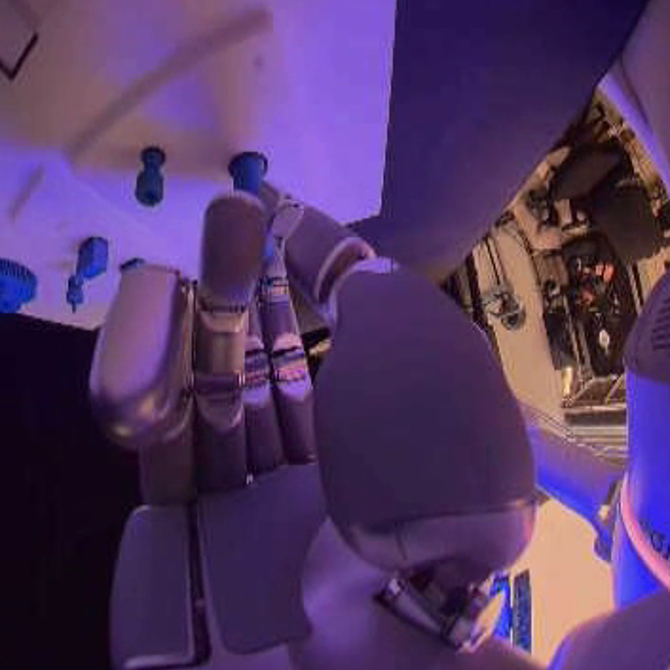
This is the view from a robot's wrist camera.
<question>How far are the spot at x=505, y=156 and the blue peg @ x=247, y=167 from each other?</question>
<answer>around 21.5 cm</answer>
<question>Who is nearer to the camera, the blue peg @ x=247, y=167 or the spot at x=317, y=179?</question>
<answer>the blue peg @ x=247, y=167</answer>
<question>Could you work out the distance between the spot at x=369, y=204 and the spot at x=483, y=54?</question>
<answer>around 12.5 cm</answer>
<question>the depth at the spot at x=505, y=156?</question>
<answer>around 17.5 cm</answer>
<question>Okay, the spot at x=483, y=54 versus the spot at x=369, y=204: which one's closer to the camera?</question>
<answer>the spot at x=483, y=54</answer>
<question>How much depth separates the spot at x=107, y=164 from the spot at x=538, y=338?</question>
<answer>around 209.6 cm</answer>
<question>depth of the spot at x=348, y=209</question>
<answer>around 19.7 cm</answer>
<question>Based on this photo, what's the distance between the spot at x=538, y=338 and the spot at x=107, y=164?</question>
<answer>around 305.3 cm</answer>
